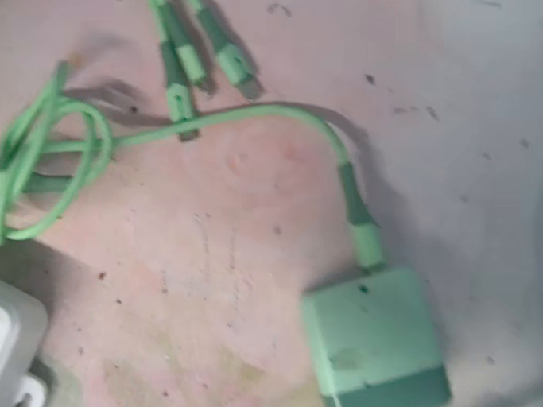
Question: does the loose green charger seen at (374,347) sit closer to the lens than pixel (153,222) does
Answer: Yep.

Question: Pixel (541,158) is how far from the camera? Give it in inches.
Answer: Maybe 9 inches.

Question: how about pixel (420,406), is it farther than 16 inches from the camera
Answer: Nope.

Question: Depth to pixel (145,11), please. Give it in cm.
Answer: Close to 22 centimeters.

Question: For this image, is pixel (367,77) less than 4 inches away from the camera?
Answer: Nope.

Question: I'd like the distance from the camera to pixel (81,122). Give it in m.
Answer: Maybe 0.22 meters.

